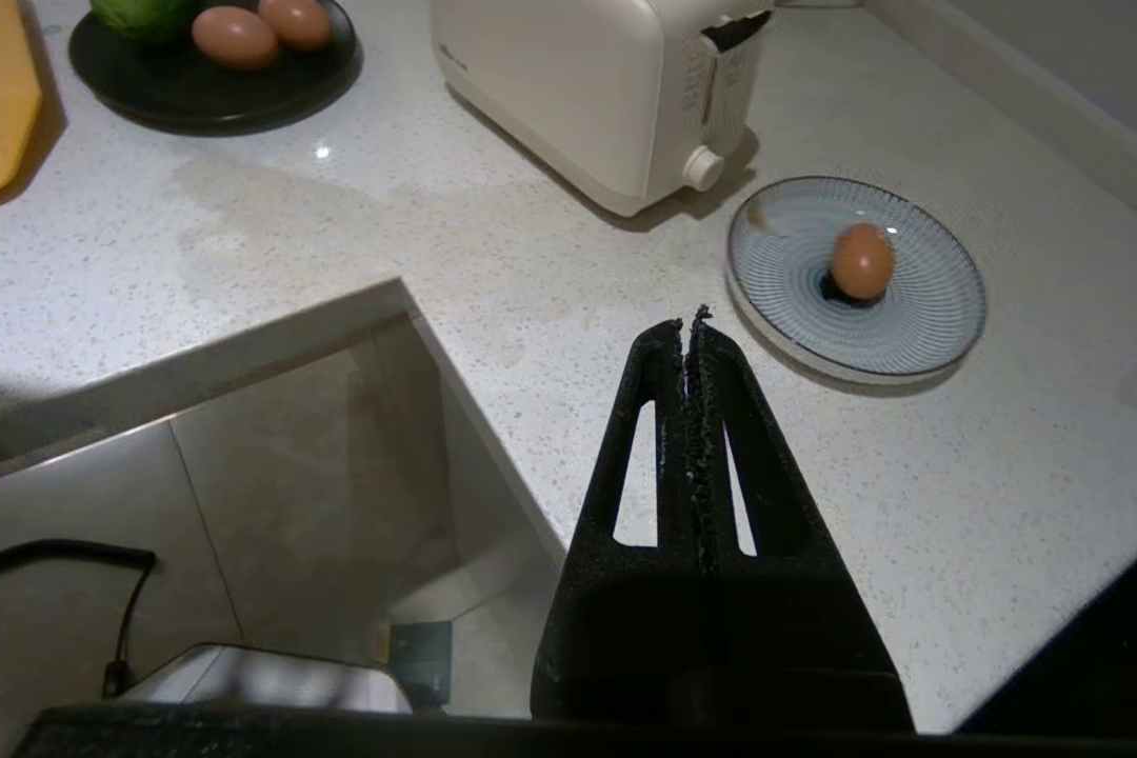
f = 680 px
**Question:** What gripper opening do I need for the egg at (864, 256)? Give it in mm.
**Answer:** About 40 mm

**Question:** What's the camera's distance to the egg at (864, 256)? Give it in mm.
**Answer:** About 450 mm

